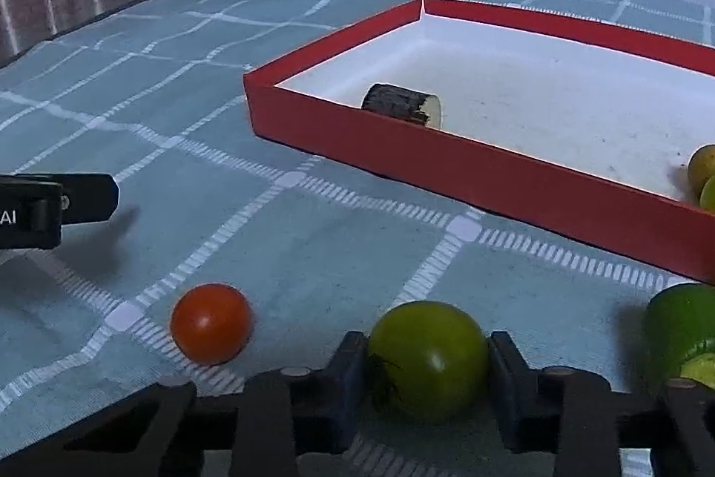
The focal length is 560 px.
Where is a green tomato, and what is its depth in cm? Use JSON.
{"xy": [426, 349], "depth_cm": 13.6}
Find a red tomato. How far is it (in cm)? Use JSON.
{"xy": [211, 316], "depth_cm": 15.9}
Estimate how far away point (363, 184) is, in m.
0.25
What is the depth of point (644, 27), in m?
0.45
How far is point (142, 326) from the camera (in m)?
0.18
